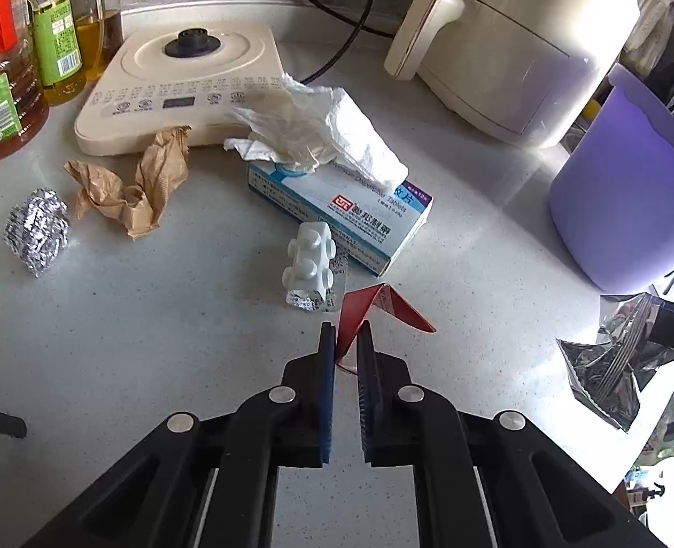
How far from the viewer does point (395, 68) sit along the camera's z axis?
11.26 inches

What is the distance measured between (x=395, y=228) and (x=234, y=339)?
10.8 centimetres

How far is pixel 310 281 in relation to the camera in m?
0.157

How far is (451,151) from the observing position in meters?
0.284

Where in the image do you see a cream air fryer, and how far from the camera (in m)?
(519, 35), 0.209 m

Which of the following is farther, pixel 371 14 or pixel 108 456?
pixel 371 14

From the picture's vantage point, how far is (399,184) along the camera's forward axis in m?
0.199

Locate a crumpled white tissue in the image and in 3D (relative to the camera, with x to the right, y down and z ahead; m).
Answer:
(322, 131), at (-0.008, -0.074, 0.161)

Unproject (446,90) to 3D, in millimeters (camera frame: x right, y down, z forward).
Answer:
(121, -200, 308)

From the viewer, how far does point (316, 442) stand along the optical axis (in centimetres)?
7.0

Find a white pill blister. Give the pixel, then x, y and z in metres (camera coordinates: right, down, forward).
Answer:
(311, 261), at (-0.012, -0.006, 0.159)

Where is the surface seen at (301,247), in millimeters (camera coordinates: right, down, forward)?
(-18, -14, 166)

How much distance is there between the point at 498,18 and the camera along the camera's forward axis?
21.2cm

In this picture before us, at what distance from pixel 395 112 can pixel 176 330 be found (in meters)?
0.275

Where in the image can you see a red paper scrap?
(355, 312)

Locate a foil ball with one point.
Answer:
(37, 229)

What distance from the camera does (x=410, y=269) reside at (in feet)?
0.668

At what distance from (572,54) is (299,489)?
402 mm

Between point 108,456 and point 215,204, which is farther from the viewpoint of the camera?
point 215,204

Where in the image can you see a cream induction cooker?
(183, 83)

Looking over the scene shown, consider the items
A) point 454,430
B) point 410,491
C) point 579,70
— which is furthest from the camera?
point 579,70

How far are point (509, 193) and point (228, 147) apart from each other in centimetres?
24.9

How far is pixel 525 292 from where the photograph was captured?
218mm
